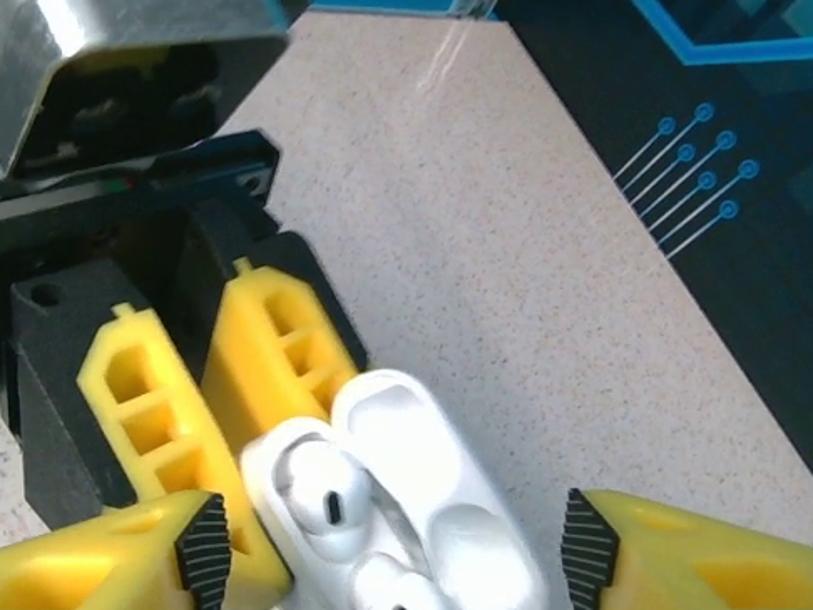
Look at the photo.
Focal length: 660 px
Cam-frame gripper up/down to face the white earbud at (400, 607): down
end effector to the white earbud at (400, 607) axial: 0.013 m
